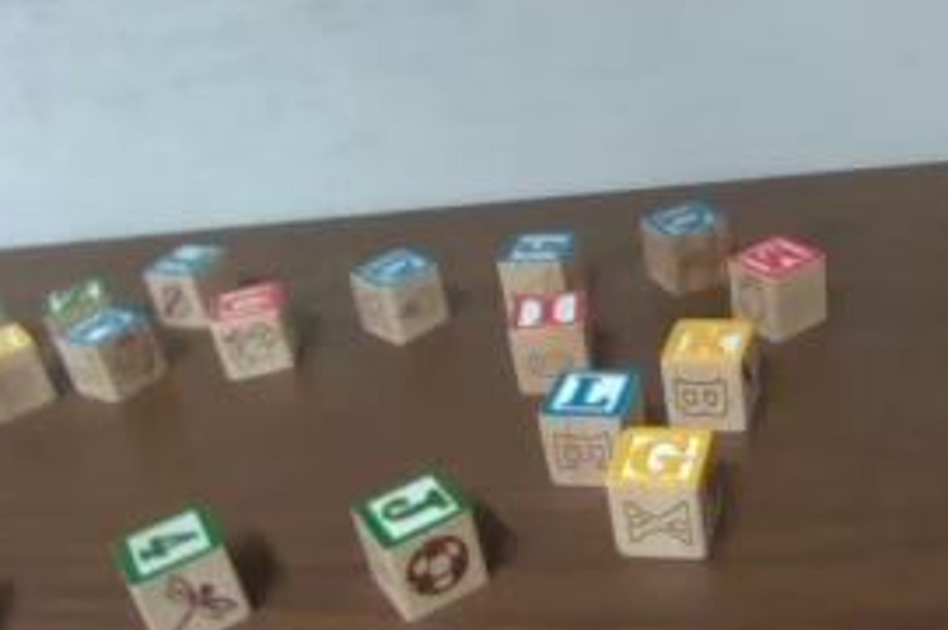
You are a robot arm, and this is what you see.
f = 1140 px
Question: Tell me the width of the block at (414, 519) in the real world.
Answer: approx. 3.4 cm

Question: If I'm looking through this camera, how far away is the block at (414, 519)?
Answer: approx. 35.0 cm

